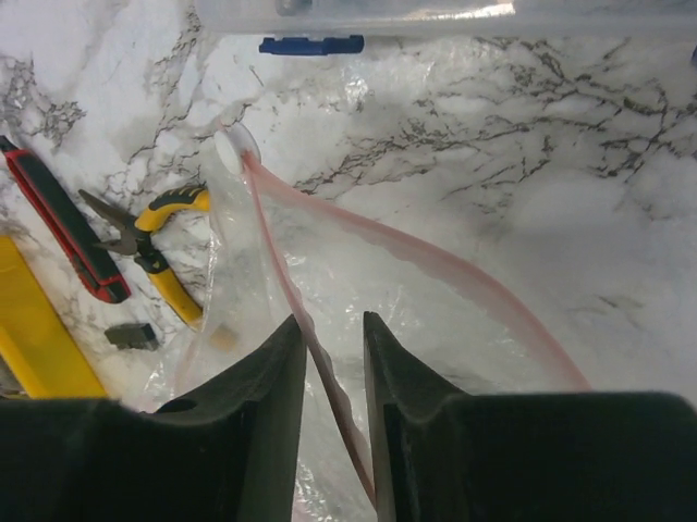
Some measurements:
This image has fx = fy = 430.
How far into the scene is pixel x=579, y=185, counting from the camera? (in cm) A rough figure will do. Maybe 15 centimetres.
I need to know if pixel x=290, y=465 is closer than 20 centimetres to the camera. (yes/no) yes
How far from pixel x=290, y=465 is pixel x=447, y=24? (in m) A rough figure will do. My estimate is 0.15 metres.
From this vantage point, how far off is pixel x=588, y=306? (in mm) Looks like 160 millimetres.
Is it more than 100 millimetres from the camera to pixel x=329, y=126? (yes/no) yes
